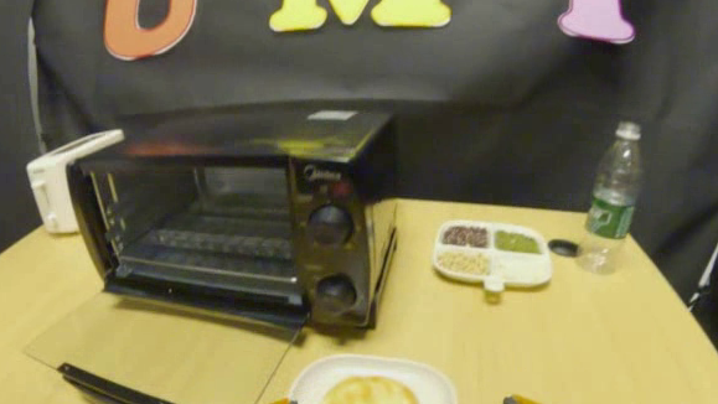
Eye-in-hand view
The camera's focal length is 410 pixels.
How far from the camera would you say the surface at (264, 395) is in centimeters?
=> The camera is separated from the surface at (264, 395) by 31.7 cm.
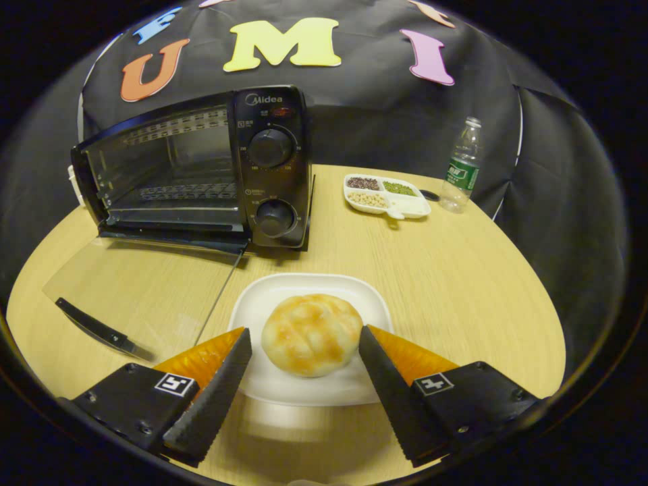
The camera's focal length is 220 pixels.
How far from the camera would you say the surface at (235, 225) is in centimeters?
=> The camera is separated from the surface at (235, 225) by 24.9 cm.
